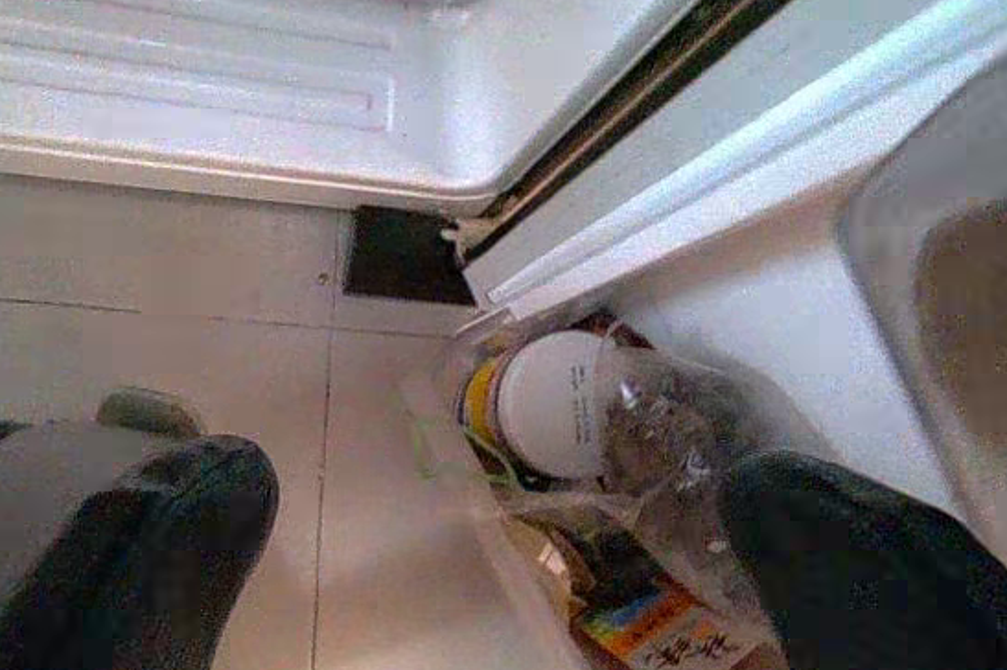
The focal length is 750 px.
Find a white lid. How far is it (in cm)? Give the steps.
Pixel: (549, 413)
Endpoints: (548, 473), (552, 335)
Span in pixels = √((552 − 548)² + (473 − 335)²) = 138 px
Actual span ≈ 7.4 cm
Depth = focal length × actual span ÷ span in pixels = 750 × 7.4 ÷ 138 = 40.2 cm
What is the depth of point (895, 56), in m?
0.187
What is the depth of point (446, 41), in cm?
51.7
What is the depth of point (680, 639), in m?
0.331
